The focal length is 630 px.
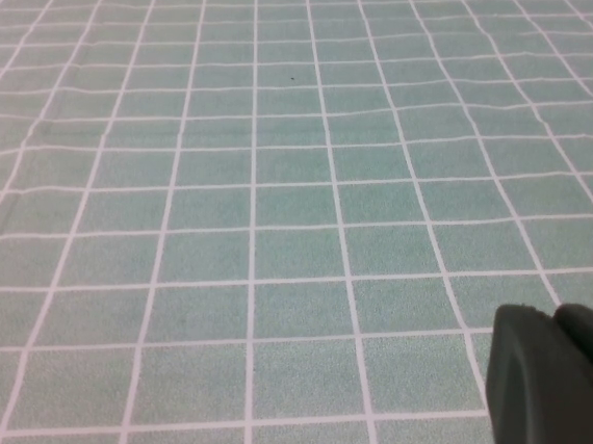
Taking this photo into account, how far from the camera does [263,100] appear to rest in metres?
0.432

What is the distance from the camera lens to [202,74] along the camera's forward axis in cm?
45.8

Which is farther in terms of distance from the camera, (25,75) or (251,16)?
(251,16)

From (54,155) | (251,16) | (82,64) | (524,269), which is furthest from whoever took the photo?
(251,16)

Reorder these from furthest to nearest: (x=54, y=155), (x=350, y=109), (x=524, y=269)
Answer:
(x=350, y=109), (x=54, y=155), (x=524, y=269)

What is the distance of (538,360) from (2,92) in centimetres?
43.5

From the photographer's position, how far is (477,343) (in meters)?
0.276

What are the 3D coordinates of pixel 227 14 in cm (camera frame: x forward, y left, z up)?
(53.6, 5.8, 17.6)

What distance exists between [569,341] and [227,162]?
300 mm

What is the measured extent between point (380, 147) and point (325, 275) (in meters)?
0.116

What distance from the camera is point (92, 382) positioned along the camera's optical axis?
0.262 m

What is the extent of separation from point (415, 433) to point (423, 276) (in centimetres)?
8.5

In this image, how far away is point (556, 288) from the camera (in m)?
0.301

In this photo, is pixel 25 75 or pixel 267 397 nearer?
pixel 267 397

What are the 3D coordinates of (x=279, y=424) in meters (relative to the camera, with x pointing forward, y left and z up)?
(0.247, 0.007, -0.079)

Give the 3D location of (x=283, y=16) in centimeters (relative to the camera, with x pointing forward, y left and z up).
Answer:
(53.3, 1.1, 17.3)

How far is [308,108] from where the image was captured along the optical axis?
0.424 m

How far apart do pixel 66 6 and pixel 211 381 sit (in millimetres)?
409

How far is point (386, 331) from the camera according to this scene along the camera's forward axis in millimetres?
281

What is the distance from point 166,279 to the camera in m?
0.306

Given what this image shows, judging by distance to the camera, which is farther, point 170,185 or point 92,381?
point 170,185

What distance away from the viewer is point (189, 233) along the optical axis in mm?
331
